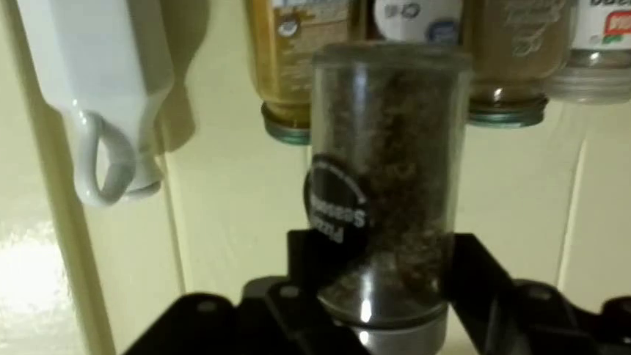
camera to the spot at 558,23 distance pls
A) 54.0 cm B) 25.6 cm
B
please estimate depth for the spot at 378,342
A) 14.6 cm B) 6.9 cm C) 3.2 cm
A
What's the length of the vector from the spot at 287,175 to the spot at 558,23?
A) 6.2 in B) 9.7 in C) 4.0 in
A
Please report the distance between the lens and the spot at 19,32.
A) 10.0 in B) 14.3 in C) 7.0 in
A
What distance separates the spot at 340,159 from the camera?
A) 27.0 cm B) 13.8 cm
B
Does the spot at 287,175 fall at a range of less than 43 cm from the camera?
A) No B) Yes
B
